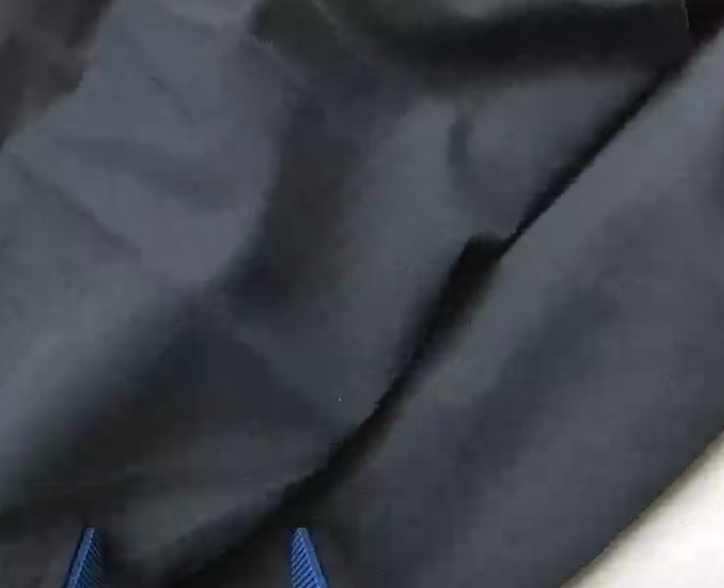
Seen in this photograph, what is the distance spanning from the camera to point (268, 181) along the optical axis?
11.3cm

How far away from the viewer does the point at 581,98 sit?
133mm

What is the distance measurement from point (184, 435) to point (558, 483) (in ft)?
0.257

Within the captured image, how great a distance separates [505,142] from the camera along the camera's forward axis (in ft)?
0.424

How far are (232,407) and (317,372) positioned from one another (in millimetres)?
17

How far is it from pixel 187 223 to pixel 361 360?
42 mm

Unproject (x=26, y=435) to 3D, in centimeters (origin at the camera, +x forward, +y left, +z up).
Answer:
(9.7, 6.2, -2.6)

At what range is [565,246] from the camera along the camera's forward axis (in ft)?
0.414

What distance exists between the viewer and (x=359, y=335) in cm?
11.7

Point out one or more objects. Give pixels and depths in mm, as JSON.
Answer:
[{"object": "dark trousers", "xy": [301, 205], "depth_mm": 116}]

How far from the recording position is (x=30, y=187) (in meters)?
0.116

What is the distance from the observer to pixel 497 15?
0.127 metres

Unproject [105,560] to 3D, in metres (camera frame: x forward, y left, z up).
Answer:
(0.100, 0.048, -0.052)

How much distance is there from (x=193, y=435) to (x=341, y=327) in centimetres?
3.5

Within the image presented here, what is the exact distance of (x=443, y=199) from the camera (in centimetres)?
12.4
